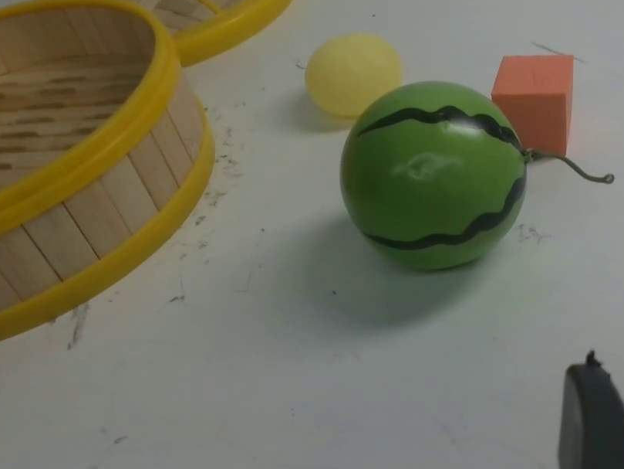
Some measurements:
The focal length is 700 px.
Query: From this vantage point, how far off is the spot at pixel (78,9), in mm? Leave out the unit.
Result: 440
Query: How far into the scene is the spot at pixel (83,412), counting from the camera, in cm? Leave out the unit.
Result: 29.3
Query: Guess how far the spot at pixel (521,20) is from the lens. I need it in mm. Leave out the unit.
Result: 439
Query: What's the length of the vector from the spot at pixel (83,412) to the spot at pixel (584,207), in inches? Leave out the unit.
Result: 9.0
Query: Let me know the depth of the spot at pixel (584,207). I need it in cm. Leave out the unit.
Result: 30.6
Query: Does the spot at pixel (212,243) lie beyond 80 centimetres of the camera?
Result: No
